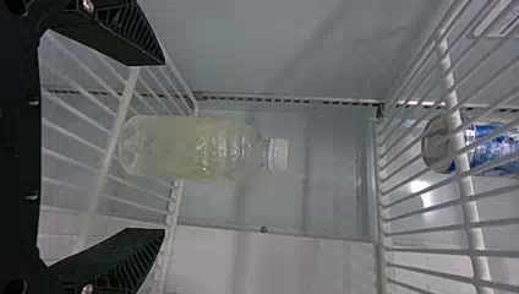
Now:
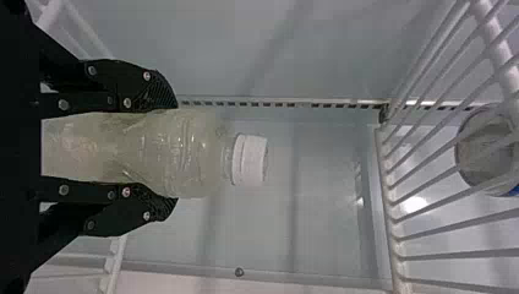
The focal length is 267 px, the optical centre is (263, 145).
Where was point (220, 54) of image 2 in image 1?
[256, 64]
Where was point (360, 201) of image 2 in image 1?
[359, 179]
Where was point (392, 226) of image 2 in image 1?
[381, 197]
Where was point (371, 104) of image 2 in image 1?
[370, 103]
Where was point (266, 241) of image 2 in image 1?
[284, 207]
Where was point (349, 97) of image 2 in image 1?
[353, 97]
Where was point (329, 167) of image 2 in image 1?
[335, 151]
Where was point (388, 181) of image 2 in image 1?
[380, 164]
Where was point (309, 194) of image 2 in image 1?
[318, 172]
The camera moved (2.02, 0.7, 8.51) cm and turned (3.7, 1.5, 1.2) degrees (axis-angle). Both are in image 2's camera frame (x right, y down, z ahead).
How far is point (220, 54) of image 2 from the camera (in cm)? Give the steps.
Same point in image 1: (256, 64)
Lens distortion: small
With the camera's turn undone = (256, 64) rotated by (-3.7, -1.5, -1.2) degrees = (248, 83)
Disparity in y = 83 - 54 = 29 px
Pixels from centre = 83 - 145 = -62 px
Depth = (focal length * move down - pixels from centre * move ahead) / disparity = (267 * 0.7 - (-62) * 8.51) / 29 = (186.9 - (-527.62)) / 29 = 714.52 / 29 = 24.6 cm
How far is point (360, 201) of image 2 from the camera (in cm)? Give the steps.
Same point in image 1: (359, 179)
Lens distortion: small
With the camera's turn undone = (359, 179) rotated by (-3.7, -1.5, -1.2) degrees = (353, 194)
Disparity in x = 353 - 360 = -7 px, too small to triangulate
Estimated depth ~ 30.5 cm
